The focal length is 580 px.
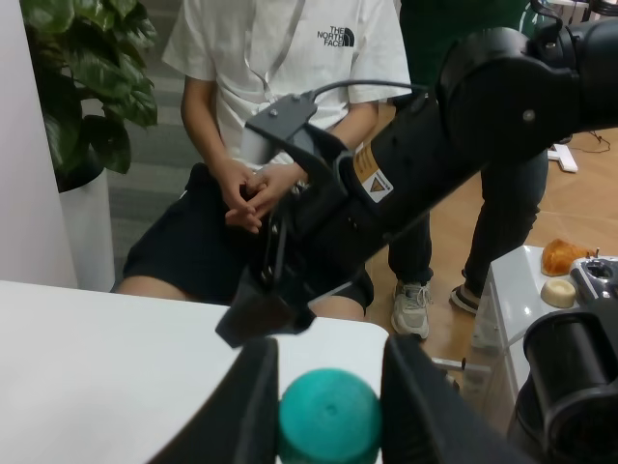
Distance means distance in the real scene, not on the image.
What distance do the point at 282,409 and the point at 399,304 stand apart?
5.094 ft

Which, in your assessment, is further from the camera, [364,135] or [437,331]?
[437,331]

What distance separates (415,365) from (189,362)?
494 mm

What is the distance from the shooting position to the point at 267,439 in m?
0.103

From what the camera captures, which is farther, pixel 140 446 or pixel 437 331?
pixel 437 331

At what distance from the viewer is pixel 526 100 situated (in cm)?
27.3

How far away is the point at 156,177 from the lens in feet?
6.146

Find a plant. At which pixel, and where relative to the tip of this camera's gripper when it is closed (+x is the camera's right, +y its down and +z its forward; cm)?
(83, 77), offset (-37.3, -28.4, 82.5)

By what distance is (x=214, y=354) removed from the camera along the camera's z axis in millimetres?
579

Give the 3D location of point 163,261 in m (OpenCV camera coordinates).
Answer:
(-0.235, 0.040, 0.919)

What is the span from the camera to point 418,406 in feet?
0.301

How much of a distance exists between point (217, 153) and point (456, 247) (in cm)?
119.0

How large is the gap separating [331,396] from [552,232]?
83.01 inches

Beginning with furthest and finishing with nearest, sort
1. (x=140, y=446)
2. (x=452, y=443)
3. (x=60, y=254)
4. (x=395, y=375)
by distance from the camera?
(x=60, y=254) → (x=140, y=446) → (x=395, y=375) → (x=452, y=443)

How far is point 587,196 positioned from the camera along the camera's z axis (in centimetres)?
231.1

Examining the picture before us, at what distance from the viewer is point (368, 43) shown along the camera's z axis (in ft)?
3.367

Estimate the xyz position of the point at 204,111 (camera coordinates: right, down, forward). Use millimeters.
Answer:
(-200, -227, 1071)

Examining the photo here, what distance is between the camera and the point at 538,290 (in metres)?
1.017

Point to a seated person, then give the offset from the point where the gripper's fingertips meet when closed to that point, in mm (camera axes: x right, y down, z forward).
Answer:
[280,70], offset (-60, -309, 864)
